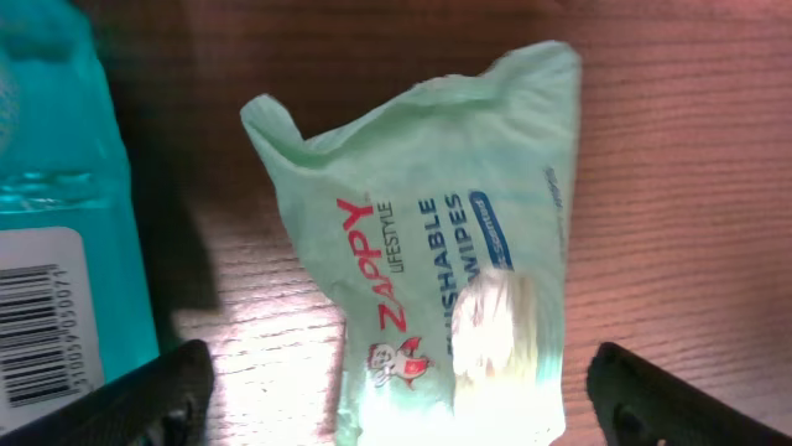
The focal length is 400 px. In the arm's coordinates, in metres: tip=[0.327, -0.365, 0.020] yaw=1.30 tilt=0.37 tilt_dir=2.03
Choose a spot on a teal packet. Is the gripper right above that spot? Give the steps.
Teal packet: at (425, 192)
Where the gripper would land: (394, 365)
Gap right in the image ≈ 0.004 m
Gap up in the image ≈ 0.043 m
Image right, in the arm's axes = (cos(yaw), sin(yaw)) = (cos(1.30), sin(1.30)) = (0.267, 0.964)
Image up, in the arm's axes = (-sin(yaw), cos(yaw)) = (-0.964, 0.267)
Move = gap right × image right + gap up × image up = 0.004 × (0.267, 0.964) + 0.043 × (-0.964, 0.267) = (-0.040, 0.015) m
Goal = tip + move = (0.327, -0.365) + (-0.040, 0.015) = (0.287, -0.350) m
Length of the move = √((-0.040)² + 0.015²) = 0.043 m
Lined up (within 0.02 m)? 0.043 ≥ 0.02, so no
